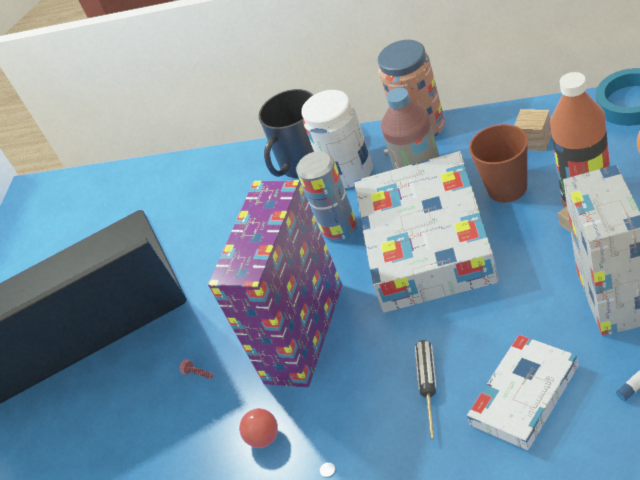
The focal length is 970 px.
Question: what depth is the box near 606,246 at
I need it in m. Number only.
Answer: 1.05

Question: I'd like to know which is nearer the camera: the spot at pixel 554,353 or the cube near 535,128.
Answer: spot at pixel 554,353

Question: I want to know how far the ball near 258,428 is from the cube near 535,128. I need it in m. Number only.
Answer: 0.58

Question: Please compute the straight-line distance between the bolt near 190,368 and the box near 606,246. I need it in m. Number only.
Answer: 0.56

